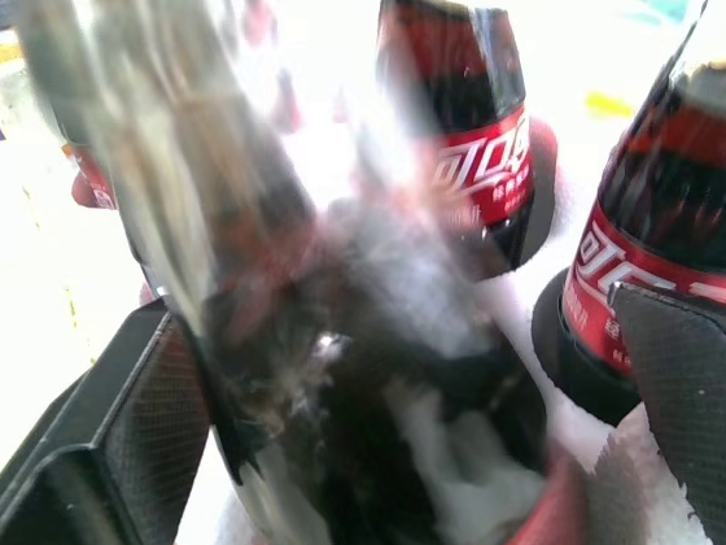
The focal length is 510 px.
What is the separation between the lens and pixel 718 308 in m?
0.075

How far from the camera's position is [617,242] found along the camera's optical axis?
11.9 centimetres

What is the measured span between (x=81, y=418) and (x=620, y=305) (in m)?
0.089

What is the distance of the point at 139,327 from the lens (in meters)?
0.073

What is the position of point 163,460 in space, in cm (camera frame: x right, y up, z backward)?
(-2.8, -2.6, -7.0)

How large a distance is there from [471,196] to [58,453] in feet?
0.446

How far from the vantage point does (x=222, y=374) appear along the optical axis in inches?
2.89

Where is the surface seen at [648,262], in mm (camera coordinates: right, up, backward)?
(62, 2, -113)

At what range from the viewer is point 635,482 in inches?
3.65

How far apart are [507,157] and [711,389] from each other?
4.09 inches

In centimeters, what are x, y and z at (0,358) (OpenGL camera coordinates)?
(-19.4, -4.6, -26.5)

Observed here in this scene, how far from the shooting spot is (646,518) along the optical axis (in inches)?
3.50

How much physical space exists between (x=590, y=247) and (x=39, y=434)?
121 mm

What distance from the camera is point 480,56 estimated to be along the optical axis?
14.6 centimetres

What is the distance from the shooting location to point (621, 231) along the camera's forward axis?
11.8 centimetres

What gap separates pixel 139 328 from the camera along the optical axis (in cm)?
7.2

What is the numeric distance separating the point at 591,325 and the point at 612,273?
17 mm
